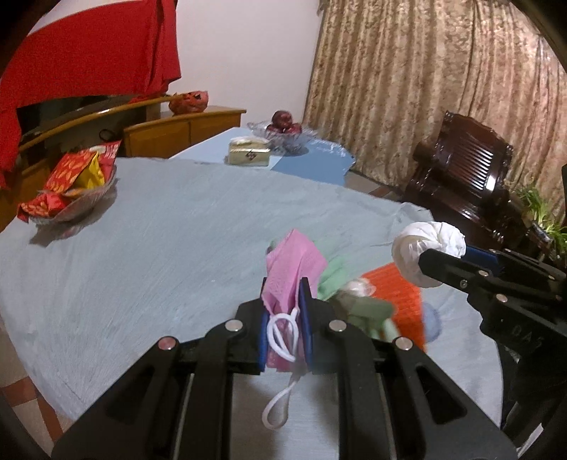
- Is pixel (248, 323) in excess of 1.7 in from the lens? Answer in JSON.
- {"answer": true}
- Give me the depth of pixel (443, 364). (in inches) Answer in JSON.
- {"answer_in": 7.2}
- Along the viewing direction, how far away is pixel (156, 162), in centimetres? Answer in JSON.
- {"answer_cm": 57.1}
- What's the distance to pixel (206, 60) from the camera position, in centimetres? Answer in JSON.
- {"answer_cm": 118.8}
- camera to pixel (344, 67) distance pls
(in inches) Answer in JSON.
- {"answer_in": 69.9}
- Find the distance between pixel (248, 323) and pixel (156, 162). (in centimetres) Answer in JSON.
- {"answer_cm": 67.5}
